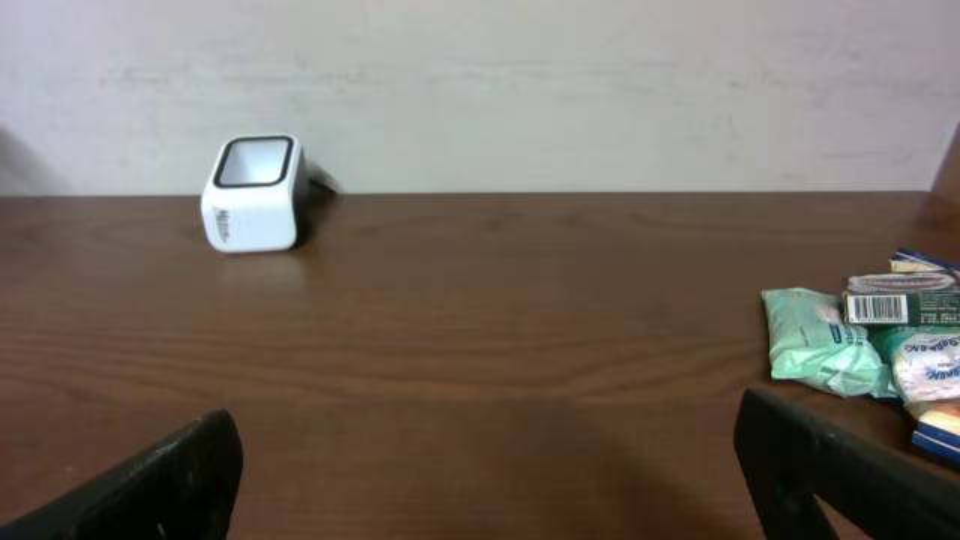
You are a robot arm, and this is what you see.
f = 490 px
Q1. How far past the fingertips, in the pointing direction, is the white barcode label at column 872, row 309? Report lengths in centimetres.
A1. 21.6 centimetres

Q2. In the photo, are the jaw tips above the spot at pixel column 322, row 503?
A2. Yes

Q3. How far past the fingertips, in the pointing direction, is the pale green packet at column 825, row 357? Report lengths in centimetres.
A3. 19.1 centimetres

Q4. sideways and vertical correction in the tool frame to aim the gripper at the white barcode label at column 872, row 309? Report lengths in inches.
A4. Right 10.6 inches / down 3.6 inches

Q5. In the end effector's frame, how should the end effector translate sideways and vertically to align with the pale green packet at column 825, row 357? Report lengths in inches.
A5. Right 8.9 inches / down 4.4 inches

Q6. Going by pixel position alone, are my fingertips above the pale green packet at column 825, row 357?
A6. No

